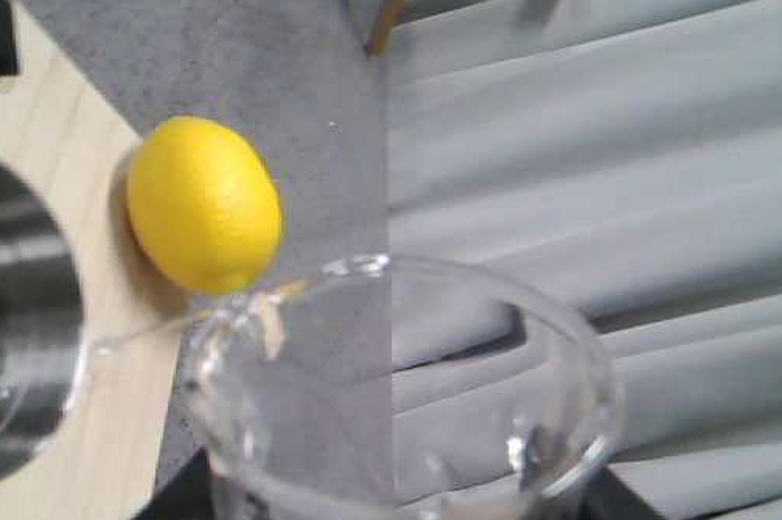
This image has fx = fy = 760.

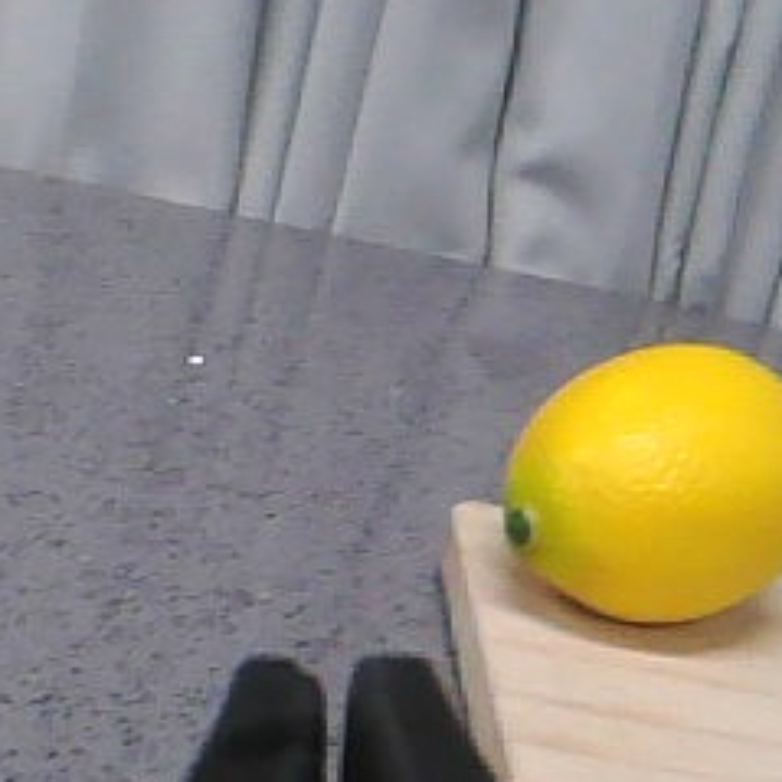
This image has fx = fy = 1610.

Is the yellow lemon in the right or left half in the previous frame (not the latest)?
left
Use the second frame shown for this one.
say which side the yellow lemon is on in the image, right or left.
right
